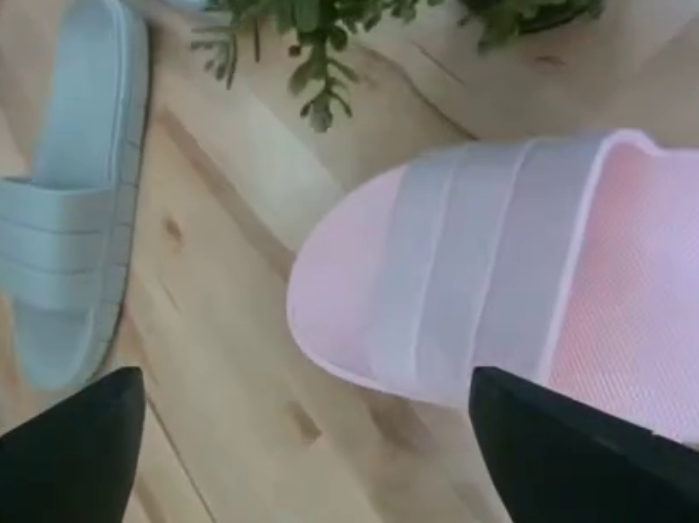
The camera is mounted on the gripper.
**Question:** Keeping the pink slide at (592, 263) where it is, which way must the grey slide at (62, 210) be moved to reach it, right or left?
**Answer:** right

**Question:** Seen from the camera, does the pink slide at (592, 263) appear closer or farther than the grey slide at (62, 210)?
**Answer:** closer

